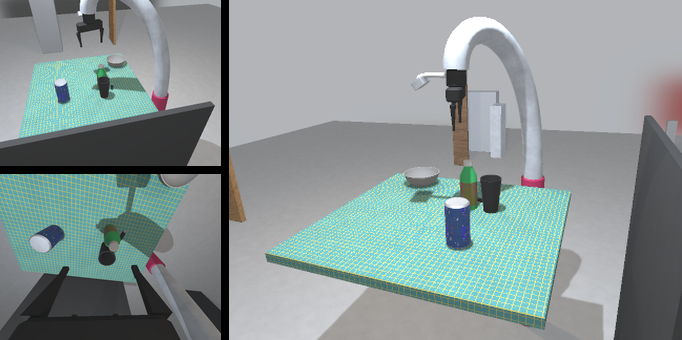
Between the can at column 46, row 238 and the cup at column 106, row 256, which is at greater depth?

cup

depth from camera for pixel column 211, row 231
Answer in mm. Number only.

1190

Depth-wise, the bottle at column 111, row 237 or the USB stick at column 122, row 234: which comes first?

bottle

In this image, which is closer: pixel column 101, row 205 or pixel column 1, row 301?

pixel column 101, row 205

Which of pixel column 8, row 281 or pixel column 109, row 274 is the shorter distance from the camera?

pixel column 109, row 274

Tell me the distance between the can at column 46, row 238 and the bottle at column 111, row 237. Answer in mm. Number only.

204

